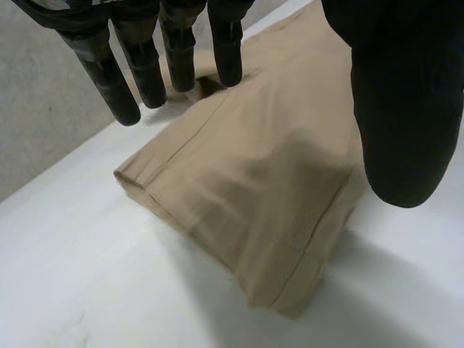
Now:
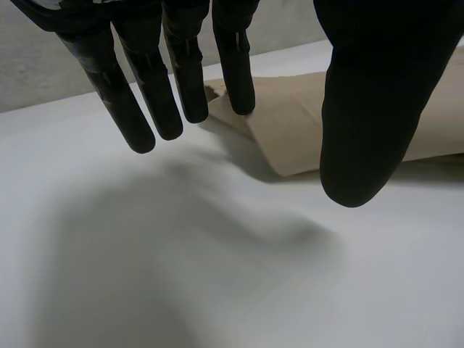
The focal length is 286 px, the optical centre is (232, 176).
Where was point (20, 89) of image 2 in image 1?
[88, 125]
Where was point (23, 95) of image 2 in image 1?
[90, 128]
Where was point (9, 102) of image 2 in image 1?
[85, 135]
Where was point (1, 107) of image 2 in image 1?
[82, 140]
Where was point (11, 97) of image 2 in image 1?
[85, 132]
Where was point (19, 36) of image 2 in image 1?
[77, 94]
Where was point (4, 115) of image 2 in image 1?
[85, 144]
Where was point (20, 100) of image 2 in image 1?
[90, 132]
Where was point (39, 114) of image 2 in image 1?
[102, 138]
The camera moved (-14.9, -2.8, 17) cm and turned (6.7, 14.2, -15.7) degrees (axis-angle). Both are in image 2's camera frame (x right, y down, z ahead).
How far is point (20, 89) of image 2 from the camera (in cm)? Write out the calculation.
Same point in image 1: (88, 125)
Lens distortion: small
With the camera's turn undone = (88, 125) rotated by (-6.7, -14.2, 15.7) degrees = (9, 100)
Shift in x = 9 - 20 = -11 px
Pixels from centre = 9 - 232 = -223 px
Depth = (focal length * move right - pixels from centre * move ahead) / shift = (286 * (-14.9) - (-223) * 17) / (-11) = (-4261.4 - (-3791)) / (-11) = -470.4 / (-11) = 42.8 cm
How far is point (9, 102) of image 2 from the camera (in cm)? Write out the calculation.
Same point in image 1: (85, 135)
Lens distortion: small
With the camera's turn undone = (85, 135) rotated by (-6.7, -14.2, 15.7) degrees = (1, 110)
Shift in x = 1 - 9 = -8 px, too small to triangulate
Estimated depth ≈ 42.3 cm
